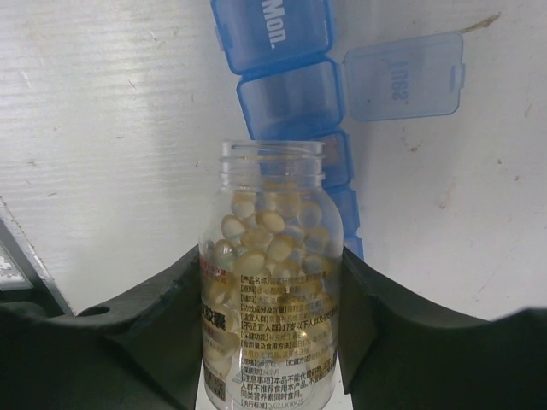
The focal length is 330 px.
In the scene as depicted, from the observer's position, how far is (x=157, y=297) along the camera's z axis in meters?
0.083

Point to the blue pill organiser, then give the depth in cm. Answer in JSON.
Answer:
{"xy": [291, 98], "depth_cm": 12.7}

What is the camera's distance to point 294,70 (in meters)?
0.121

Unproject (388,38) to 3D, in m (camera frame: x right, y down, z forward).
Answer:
(0.047, -0.070, 0.137)

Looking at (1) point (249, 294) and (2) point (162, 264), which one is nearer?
(1) point (249, 294)

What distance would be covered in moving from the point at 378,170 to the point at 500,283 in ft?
0.431

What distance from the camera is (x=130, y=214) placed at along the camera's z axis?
18.0 cm

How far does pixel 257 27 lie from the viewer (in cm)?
11.2

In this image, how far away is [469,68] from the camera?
0.144m

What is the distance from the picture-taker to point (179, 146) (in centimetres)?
15.9

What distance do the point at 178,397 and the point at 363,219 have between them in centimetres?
13.2

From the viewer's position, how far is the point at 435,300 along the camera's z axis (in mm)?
229

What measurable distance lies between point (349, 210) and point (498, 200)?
9.4 centimetres

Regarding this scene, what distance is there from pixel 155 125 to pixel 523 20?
0.162 metres

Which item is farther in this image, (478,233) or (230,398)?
(478,233)

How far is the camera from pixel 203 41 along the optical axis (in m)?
0.134

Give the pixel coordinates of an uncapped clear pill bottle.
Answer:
[270, 248]

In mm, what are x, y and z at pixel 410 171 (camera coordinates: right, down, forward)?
(70, -19, 172)

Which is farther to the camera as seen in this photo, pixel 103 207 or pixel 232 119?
pixel 103 207
